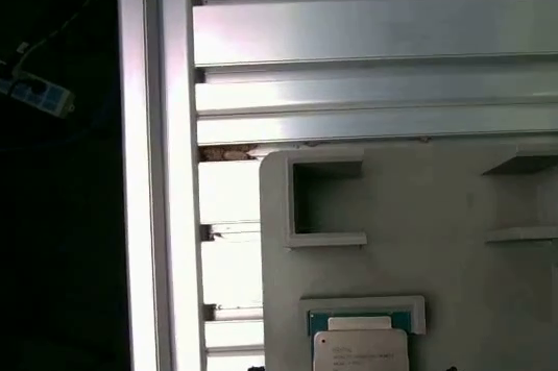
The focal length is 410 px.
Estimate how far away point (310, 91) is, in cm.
20.8
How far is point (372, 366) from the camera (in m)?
0.185
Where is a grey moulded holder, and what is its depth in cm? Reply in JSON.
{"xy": [544, 189], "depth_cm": 19.5}
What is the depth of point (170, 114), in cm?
20.8
